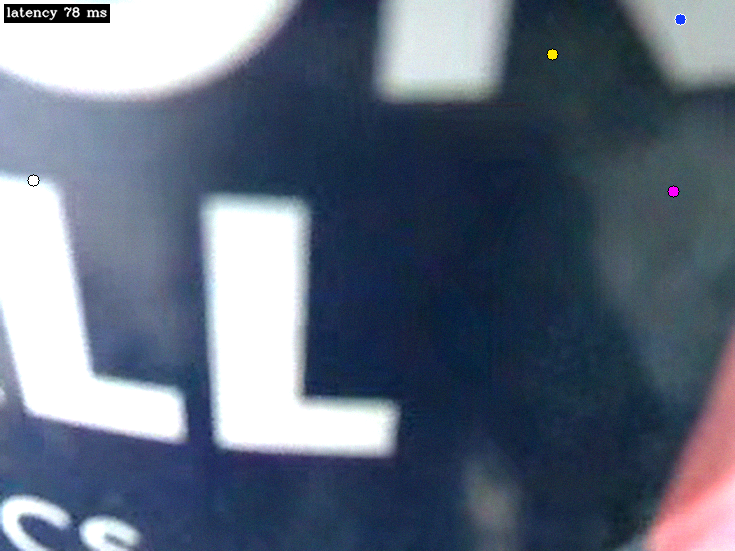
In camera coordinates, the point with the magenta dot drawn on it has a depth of 38 millimeters.
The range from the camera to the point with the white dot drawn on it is 37 millimeters.
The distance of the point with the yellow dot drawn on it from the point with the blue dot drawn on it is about 5 millimeters.
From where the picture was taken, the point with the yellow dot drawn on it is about 35 millimeters away.
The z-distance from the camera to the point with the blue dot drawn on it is 35 millimeters.
